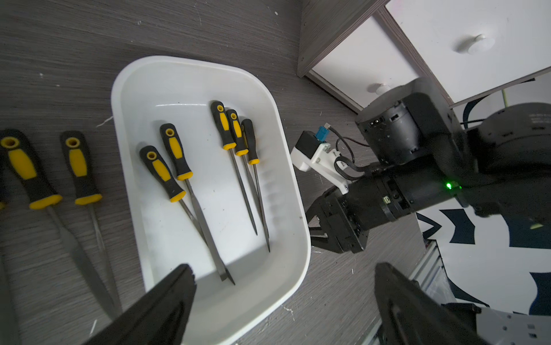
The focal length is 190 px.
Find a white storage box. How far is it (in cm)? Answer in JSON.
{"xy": [165, 89], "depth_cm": 20.8}
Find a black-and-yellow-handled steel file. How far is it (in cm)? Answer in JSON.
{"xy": [169, 134], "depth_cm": 21.5}
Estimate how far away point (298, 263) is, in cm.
22.5
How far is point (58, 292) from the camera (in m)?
0.15
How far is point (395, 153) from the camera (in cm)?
18.3
